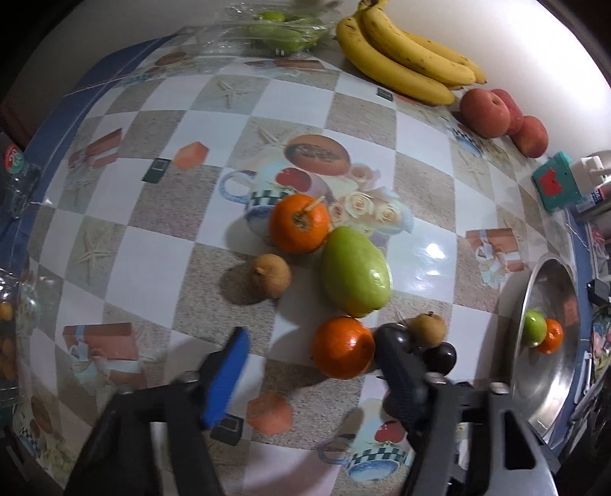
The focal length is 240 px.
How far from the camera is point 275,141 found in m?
0.171

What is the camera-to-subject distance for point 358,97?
194 mm

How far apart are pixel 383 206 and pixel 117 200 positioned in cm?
22.4

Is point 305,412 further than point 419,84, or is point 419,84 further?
point 419,84

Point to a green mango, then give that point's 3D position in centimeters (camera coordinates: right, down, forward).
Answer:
(356, 272), at (2.5, 0.2, 12.3)

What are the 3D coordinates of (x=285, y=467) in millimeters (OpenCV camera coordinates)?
(-17, 141, 122)

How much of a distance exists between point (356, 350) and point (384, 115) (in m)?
0.218

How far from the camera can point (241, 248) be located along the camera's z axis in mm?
152

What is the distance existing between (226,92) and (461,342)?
1.043ft

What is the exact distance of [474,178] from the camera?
0.196 m

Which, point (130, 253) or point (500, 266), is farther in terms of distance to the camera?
point (500, 266)

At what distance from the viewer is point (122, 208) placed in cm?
14.4

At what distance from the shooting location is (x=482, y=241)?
18.1 centimetres

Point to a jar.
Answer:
(7, 343)

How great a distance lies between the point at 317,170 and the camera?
170mm

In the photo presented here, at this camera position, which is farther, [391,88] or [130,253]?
[391,88]

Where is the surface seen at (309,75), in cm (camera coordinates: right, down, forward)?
(0.0, -21.4, 19.5)

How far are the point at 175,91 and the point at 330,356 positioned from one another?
0.292 metres

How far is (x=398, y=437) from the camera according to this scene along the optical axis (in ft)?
0.448
